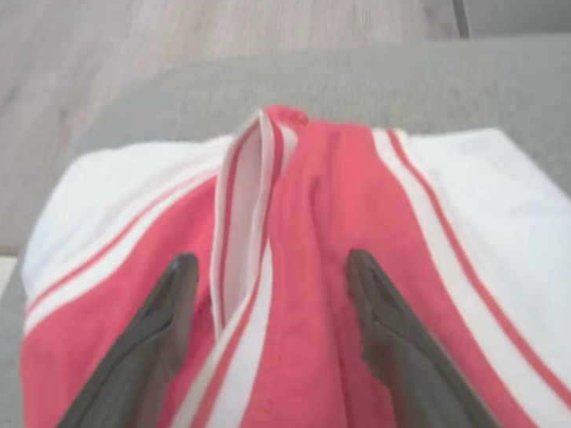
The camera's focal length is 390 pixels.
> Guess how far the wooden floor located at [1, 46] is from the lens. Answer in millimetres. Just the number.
961
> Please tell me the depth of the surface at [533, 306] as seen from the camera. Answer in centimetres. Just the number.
10.6
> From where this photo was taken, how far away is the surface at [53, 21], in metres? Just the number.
0.986
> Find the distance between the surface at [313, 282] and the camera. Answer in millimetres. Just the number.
100
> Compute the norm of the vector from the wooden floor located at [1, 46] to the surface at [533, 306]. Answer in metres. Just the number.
1.260
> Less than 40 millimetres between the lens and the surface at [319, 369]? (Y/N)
N
